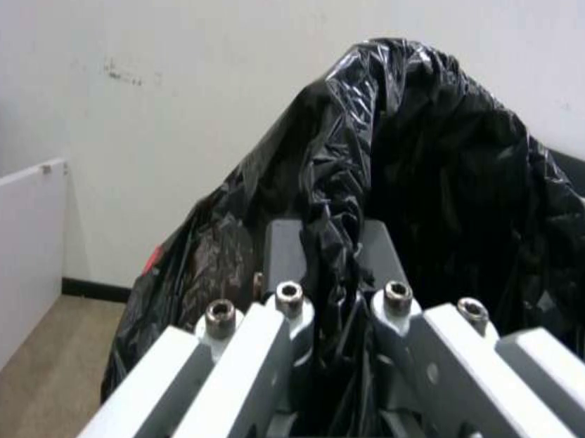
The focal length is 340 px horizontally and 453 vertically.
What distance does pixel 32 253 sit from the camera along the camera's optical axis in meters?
1.013

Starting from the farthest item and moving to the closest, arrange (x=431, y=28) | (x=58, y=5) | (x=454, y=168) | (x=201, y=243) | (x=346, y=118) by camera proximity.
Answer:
(x=431, y=28), (x=58, y=5), (x=454, y=168), (x=201, y=243), (x=346, y=118)

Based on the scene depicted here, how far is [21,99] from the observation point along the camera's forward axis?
115.6 centimetres

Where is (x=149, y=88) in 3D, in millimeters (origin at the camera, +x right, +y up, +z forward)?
(-521, 356, 1228)

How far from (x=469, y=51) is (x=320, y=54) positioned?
2.055 feet

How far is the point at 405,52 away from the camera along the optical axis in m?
0.158

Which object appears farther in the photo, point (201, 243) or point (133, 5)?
point (133, 5)

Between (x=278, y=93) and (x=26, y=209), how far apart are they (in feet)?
2.809

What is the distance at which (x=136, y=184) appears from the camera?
1.275m

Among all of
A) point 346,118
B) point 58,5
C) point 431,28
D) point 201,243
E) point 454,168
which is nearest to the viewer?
point 346,118

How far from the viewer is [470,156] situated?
199 mm

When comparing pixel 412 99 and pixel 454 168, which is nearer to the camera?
pixel 412 99

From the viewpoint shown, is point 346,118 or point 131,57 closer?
point 346,118

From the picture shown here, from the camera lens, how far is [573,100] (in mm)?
1529

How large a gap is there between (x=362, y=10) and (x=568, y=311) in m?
1.267

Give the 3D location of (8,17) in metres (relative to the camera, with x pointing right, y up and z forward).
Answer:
(-0.940, 0.502, 1.106)

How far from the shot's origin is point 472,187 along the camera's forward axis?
0.203 metres

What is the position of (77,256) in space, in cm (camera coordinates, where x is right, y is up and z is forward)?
(-81.0, -10.6, 127.1)

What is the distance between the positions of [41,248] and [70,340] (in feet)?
0.775

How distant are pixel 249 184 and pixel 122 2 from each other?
4.222 ft

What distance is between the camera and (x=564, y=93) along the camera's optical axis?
151.2 centimetres

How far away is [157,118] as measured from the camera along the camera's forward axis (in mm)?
1251

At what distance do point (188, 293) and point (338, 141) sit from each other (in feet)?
0.258
